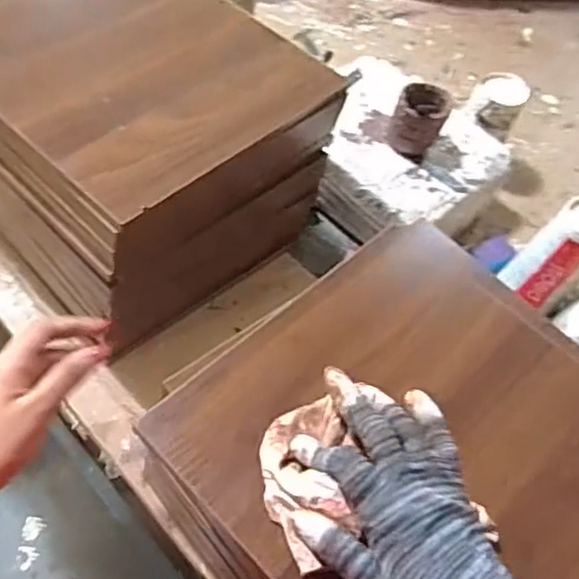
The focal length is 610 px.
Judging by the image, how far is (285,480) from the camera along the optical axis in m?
0.410

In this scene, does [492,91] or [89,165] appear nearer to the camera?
[89,165]

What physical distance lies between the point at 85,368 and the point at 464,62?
36.67 inches

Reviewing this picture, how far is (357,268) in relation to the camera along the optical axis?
22.33 inches

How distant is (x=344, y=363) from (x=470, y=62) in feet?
2.648

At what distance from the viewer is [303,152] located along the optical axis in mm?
697

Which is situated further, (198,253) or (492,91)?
(492,91)

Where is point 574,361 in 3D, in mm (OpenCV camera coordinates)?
(232, 62, 560)

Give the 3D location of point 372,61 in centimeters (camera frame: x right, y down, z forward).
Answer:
(11.1, -32.8, 94.9)

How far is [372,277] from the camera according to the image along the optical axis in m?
0.560

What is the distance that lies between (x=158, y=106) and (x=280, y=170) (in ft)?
0.508

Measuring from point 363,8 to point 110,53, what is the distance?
697 mm

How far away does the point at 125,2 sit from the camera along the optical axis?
0.712m

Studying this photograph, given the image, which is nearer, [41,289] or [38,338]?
[38,338]

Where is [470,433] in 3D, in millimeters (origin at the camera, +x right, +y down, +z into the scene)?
(133, 110, 490)

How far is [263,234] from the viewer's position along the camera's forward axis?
745 millimetres

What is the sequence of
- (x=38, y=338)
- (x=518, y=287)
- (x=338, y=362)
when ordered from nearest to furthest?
(x=38, y=338) < (x=338, y=362) < (x=518, y=287)

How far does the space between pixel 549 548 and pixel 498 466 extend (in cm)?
6.1

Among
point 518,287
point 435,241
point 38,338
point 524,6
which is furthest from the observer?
point 524,6

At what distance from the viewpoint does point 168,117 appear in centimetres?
58.6

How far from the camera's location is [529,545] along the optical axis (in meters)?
0.445

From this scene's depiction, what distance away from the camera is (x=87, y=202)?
513 millimetres

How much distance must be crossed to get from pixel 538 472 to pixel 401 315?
153 millimetres
